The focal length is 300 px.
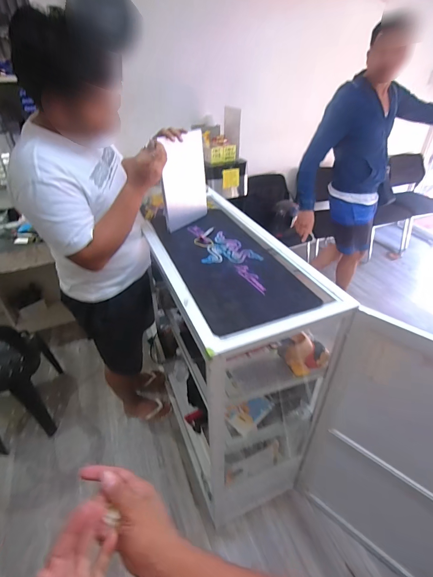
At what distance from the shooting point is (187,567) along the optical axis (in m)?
0.338

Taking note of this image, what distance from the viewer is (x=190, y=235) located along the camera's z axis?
104.8cm

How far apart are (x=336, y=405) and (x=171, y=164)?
0.923 metres

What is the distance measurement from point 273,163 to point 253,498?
1983 millimetres

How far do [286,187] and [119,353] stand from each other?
192.8 centimetres

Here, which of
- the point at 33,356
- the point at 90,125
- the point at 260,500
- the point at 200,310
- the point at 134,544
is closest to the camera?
the point at 134,544

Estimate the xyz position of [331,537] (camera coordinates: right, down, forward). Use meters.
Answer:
(0.454, 0.980, 1.180)

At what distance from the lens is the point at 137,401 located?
5.265ft

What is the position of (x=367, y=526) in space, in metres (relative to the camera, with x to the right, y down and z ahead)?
(0.621, 0.981, 1.236)

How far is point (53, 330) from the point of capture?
204.4 cm

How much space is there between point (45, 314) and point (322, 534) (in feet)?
6.520

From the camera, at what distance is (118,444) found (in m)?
1.480

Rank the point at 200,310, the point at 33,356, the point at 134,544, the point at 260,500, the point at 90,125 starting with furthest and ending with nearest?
the point at 33,356 → the point at 260,500 → the point at 90,125 → the point at 200,310 → the point at 134,544

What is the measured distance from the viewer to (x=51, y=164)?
0.770 metres

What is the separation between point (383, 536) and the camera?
46.68 inches

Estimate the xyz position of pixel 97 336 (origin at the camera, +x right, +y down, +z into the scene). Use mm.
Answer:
(-455, 183, 1149)

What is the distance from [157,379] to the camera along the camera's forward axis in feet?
5.610

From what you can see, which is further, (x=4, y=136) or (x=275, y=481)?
(x=4, y=136)

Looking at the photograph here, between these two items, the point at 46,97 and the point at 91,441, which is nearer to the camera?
the point at 46,97

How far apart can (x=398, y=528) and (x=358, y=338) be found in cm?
93.4

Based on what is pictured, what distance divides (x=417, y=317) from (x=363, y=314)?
6.264ft

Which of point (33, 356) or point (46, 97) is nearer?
point (46, 97)

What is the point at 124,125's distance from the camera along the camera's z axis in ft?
6.854
